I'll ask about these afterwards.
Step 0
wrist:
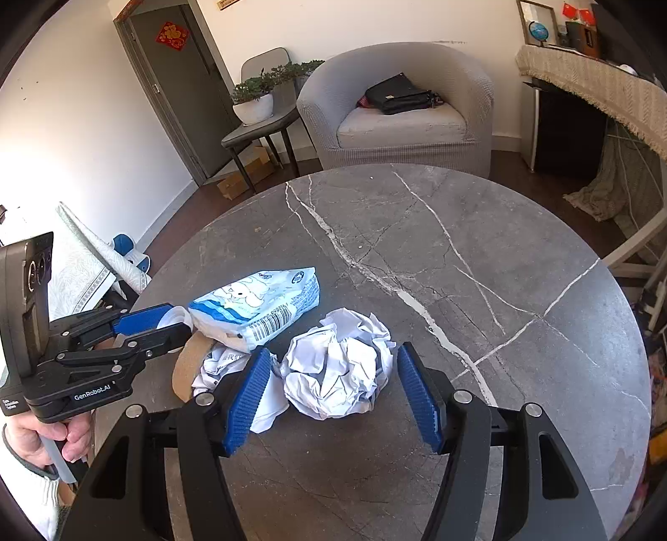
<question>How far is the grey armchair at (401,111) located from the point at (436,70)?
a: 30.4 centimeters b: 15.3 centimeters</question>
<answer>a</answer>
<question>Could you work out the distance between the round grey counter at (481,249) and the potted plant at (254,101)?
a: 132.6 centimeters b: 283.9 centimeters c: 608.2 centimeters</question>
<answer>a</answer>
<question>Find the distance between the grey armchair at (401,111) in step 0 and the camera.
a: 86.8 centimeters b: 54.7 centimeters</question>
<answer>a</answer>
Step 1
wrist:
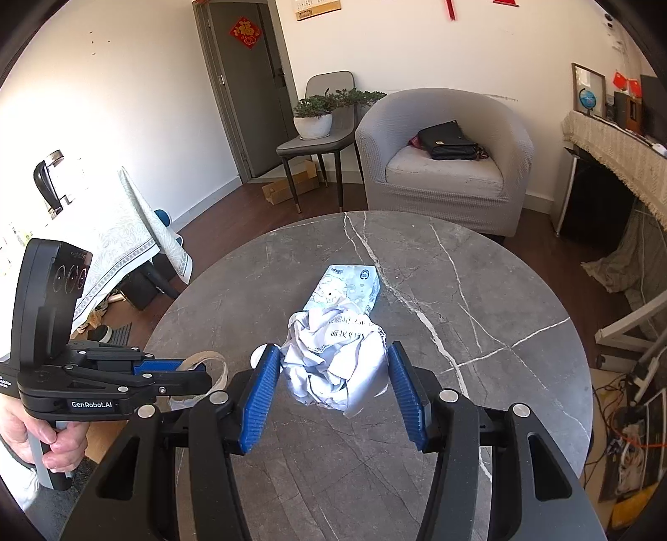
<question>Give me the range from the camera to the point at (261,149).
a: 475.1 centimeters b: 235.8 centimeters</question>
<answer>b</answer>
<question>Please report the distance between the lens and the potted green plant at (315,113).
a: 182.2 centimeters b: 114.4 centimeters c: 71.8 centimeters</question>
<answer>b</answer>
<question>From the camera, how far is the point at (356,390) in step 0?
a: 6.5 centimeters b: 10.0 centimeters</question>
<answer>b</answer>
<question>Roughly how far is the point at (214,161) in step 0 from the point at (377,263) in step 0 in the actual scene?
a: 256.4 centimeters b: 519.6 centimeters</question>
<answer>a</answer>
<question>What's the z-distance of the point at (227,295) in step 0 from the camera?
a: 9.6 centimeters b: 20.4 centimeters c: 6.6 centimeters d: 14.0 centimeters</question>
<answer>d</answer>
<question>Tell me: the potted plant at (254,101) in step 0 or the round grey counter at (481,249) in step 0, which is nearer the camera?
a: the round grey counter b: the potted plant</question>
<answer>a</answer>
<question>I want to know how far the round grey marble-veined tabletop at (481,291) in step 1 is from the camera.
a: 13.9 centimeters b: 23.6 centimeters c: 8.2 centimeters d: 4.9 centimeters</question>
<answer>b</answer>
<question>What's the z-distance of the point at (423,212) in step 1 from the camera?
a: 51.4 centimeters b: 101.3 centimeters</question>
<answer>b</answer>
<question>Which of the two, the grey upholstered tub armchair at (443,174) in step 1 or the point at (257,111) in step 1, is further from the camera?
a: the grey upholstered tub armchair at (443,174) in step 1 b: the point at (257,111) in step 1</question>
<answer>b</answer>
